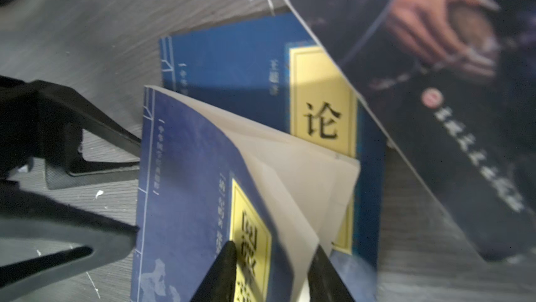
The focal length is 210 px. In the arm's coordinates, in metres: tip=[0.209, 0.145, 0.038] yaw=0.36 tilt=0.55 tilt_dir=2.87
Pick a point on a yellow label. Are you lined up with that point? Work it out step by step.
Yellow label: at (249, 232)
Going straight down, the gripper lands at: (275, 251)
Error right in the image: about -0.009 m
Error up in the image: about 0.011 m
Image right, in the arm's axes = (cos(yaw), sin(yaw)) = (cos(0.36), sin(0.36)) = (0.936, 0.352)
Image up, in the arm's axes = (-sin(yaw), cos(yaw)) = (-0.352, 0.936)
Move = error right * image right + error up * image up = -0.009 * (0.936, 0.352) + 0.011 * (-0.352, 0.936) = (-0.012, 0.007) m
Target = tip + move = (0.209, 0.145) + (-0.012, 0.007) = (0.197, 0.152) m
Distance to move = sqrt((-0.012)^2 + 0.007^2) = 0.014 m
Lined up (within 0.02 m)? 0.014 < 0.02, so yes
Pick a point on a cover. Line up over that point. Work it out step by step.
Cover: at (449, 26)
Going straight down, the gripper lands at: (275, 251)
Error right in the image: about 0.056 m
Error up in the image: about 0.086 m
Image right, in the arm's axes = (cos(yaw), sin(yaw)) = (cos(0.36), sin(0.36)) = (0.936, 0.352)
Image up, in the arm's axes = (-sin(yaw), cos(yaw)) = (-0.352, 0.936)
Move = error right * image right + error up * image up = 0.056 * (0.936, 0.352) + 0.086 * (-0.352, 0.936) = (0.022, 0.100) m
Target = tip + move = (0.209, 0.145) + (0.022, 0.100) = (0.231, 0.245) m
Distance to move = sqrt(0.022^2 + 0.100^2) = 0.102 m
Lined up before the move (within 0.02 m)? 0.102 >= 0.02, so no
